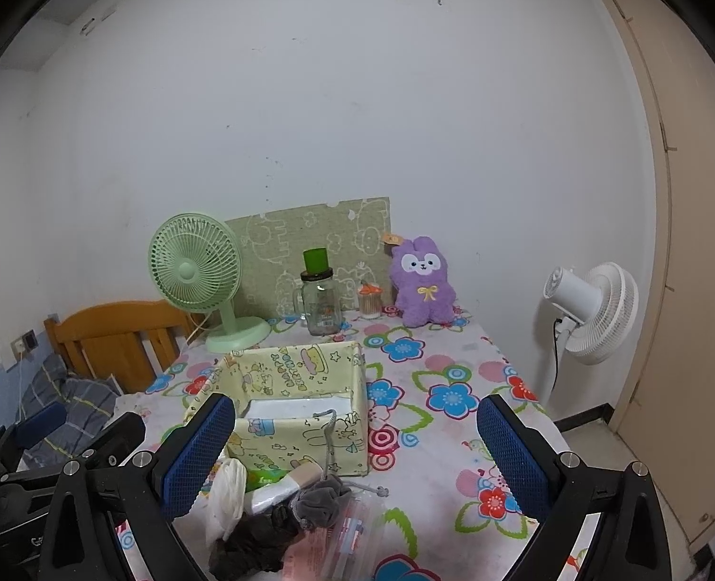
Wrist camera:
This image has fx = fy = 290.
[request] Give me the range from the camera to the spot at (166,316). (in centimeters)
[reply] Around 74.0 cm
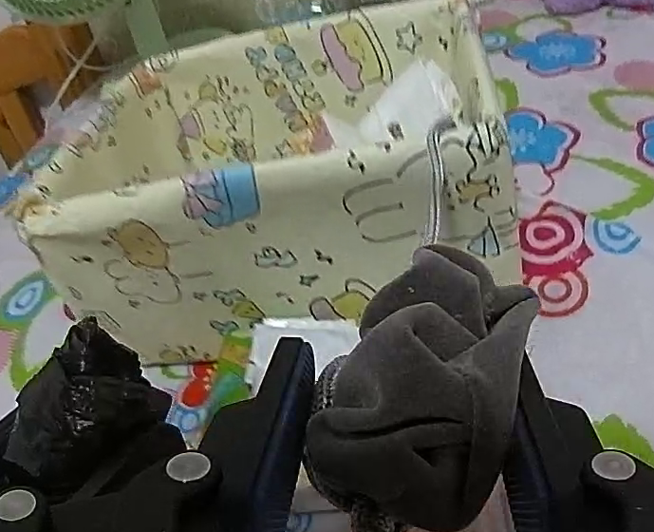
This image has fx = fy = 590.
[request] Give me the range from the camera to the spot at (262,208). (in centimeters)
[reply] Around 19.6 cm
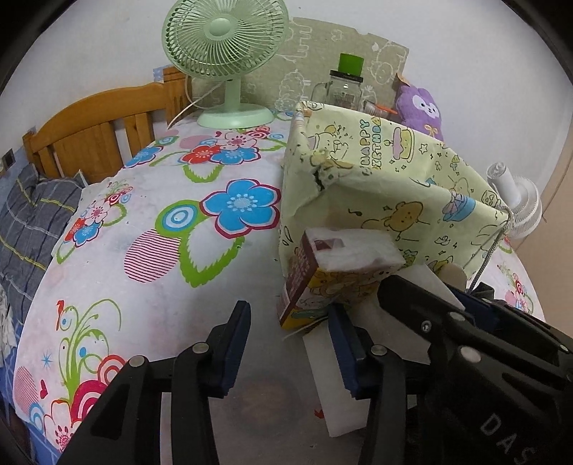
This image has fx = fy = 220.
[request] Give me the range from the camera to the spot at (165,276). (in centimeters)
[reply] Around 15.5 cm
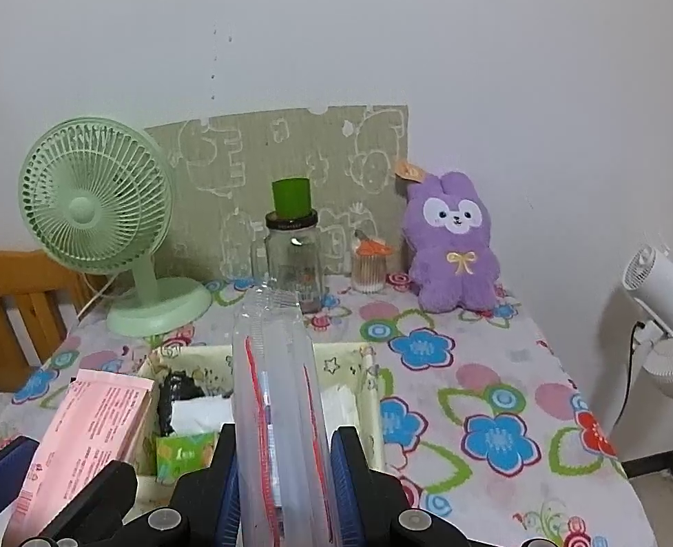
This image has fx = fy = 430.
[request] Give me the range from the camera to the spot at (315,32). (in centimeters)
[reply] Around 58.2 cm
